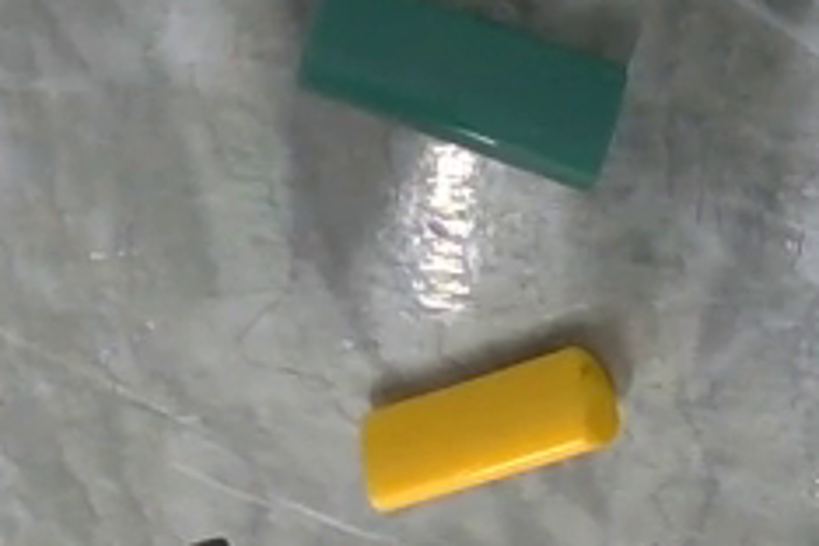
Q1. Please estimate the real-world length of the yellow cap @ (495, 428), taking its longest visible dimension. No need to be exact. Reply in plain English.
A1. The overall length of the yellow cap @ (495, 428) works out to 3 cm.

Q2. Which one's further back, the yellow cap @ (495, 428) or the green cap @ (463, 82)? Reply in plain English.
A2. Of the yellow cap @ (495, 428) and the green cap @ (463, 82), the more remote from the camera is the yellow cap.

